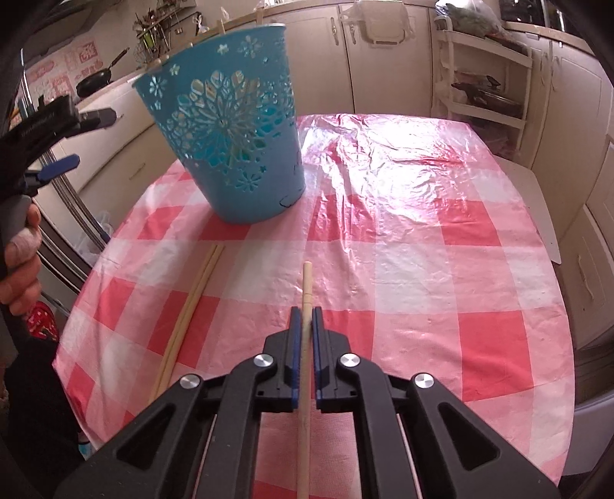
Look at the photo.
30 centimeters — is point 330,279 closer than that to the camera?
yep
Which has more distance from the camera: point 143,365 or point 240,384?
point 143,365
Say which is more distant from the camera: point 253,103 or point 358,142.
point 358,142
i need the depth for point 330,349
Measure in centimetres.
9 centimeters
